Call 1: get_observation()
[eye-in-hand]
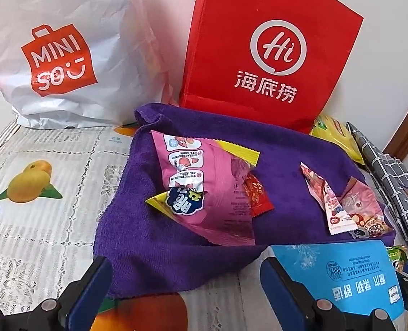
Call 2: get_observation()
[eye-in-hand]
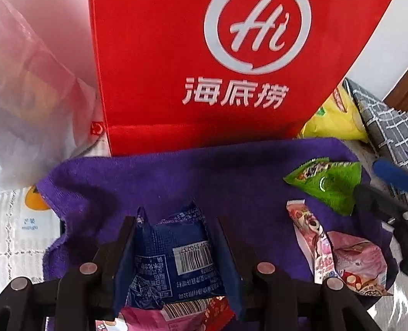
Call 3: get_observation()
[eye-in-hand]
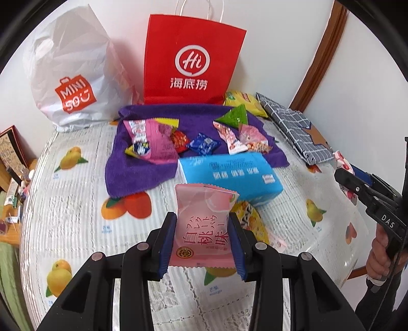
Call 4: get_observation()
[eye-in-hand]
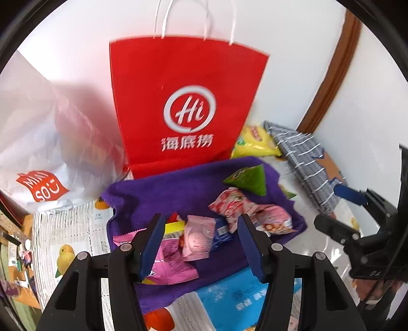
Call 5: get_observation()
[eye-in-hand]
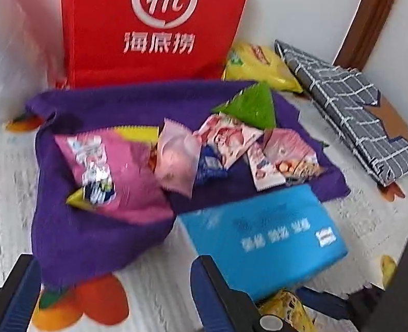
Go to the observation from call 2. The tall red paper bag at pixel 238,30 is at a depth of 14.1 cm.
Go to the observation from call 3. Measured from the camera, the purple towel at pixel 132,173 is 21.9 cm away.
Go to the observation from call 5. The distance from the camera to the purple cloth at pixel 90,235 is 23.5 cm.
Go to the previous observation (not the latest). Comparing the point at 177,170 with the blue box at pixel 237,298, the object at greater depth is the point at 177,170.
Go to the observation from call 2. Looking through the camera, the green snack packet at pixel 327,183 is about 23.5 cm away.
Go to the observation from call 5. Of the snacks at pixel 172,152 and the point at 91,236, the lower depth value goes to the point at 91,236.
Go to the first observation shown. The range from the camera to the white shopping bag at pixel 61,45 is 18.7 cm.
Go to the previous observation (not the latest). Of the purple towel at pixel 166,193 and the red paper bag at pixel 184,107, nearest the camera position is the red paper bag.
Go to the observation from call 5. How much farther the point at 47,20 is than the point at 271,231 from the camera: 11.7 cm.
